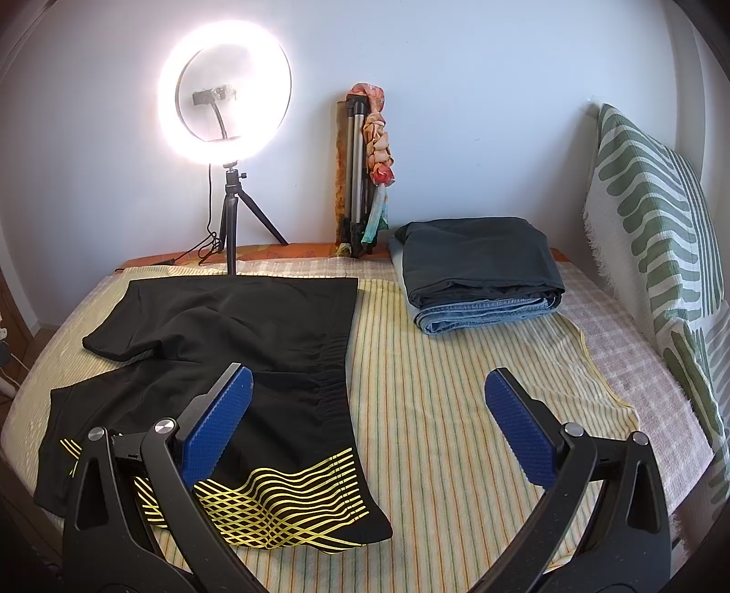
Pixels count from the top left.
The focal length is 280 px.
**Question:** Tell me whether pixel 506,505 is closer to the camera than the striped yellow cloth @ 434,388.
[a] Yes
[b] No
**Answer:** a

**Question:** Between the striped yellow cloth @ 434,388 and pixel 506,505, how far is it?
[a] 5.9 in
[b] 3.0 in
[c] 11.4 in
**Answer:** a

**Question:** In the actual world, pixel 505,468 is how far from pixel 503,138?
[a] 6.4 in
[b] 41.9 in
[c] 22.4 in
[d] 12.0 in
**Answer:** c

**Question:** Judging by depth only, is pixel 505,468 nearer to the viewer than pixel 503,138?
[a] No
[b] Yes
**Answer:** b

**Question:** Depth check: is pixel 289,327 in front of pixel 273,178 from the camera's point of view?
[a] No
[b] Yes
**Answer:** b

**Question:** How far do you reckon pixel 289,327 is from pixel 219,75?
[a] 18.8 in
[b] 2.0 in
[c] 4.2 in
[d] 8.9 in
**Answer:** a

